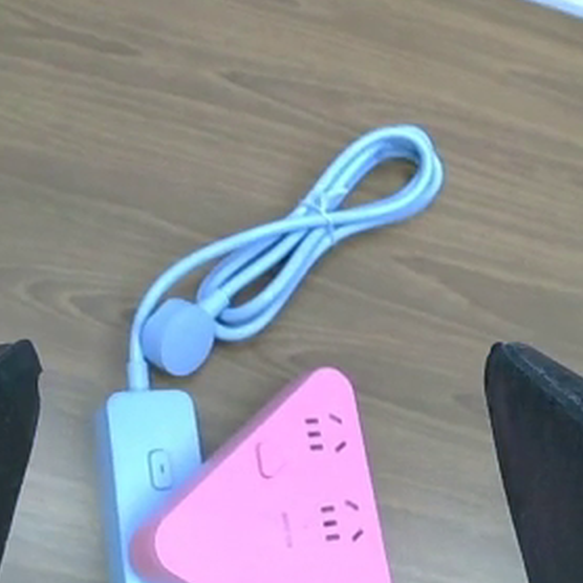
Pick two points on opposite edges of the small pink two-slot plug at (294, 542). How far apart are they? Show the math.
Actual size ≈ 11.4 cm
Opposite edges: (139, 574), (379, 525)
Size in pixels = √((379 - 139)² + (574 - 525)²) = 245 px
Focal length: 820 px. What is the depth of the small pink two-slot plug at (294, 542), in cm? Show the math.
Distance from the camera = focal length · actual size / size in pixels = 820 · 11.4 / 245 = 38.2 cm
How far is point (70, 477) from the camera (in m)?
0.396
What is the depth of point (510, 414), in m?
0.138
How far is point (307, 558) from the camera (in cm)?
36.3
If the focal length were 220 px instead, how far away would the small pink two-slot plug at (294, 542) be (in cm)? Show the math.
Distance from the camera = focal length · actual size / size in pixels = 220 · 11.4 / 245 = 10.2 cm
